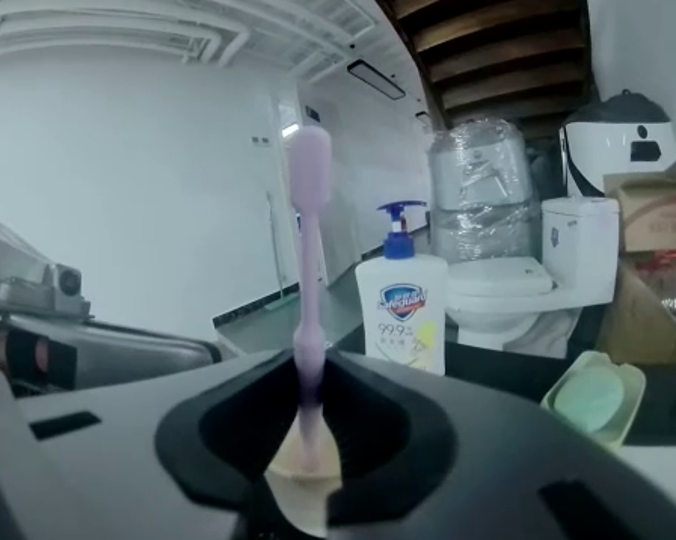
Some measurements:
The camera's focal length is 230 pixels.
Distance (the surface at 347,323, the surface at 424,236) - 2.85 m.
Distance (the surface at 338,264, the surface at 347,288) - 0.38 m.
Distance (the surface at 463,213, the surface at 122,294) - 2.05 m.
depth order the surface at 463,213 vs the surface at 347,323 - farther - The surface at 347,323.
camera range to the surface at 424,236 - 3.81 m.
